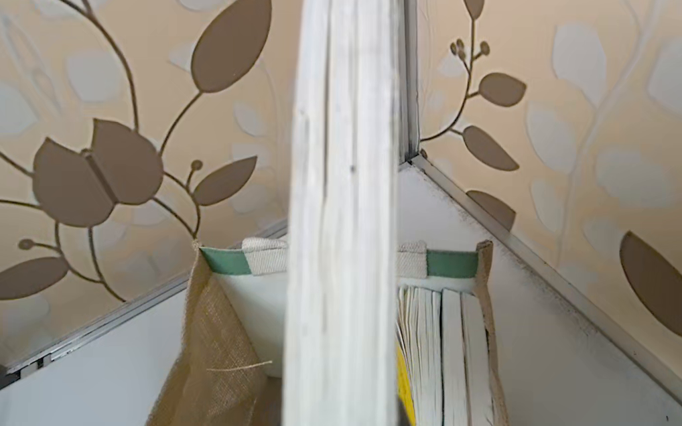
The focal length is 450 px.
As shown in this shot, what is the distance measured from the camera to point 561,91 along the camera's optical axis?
1.609 ft

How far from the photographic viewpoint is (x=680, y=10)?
13.86 inches

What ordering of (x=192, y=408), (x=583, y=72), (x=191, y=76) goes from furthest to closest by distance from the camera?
1. (x=191, y=76)
2. (x=583, y=72)
3. (x=192, y=408)

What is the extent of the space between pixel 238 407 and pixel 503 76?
476mm

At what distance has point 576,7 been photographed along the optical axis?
430 mm

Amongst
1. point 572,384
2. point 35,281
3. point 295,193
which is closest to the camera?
point 295,193

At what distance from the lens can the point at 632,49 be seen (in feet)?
1.32

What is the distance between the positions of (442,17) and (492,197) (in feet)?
0.84

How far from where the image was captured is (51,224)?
59.1cm

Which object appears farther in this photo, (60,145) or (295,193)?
(60,145)

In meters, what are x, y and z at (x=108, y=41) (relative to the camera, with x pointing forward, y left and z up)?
(0.499, 0.268, 0.187)

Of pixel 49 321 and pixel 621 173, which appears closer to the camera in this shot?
pixel 621 173

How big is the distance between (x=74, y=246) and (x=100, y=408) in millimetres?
204

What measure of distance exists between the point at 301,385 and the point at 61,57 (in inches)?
21.97

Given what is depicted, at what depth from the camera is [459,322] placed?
14.09 inches

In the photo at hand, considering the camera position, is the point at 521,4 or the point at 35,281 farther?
the point at 35,281

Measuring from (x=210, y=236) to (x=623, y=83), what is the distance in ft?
1.96

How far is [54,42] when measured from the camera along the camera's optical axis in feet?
1.55

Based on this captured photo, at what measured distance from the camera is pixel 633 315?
54.1 centimetres

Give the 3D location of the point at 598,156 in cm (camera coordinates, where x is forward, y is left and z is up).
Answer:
(48.3, -27.3, 5.8)

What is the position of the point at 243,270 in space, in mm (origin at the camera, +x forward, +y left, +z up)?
(402, 86, -46)

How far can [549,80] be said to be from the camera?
49.8 centimetres

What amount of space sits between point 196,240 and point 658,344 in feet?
2.08
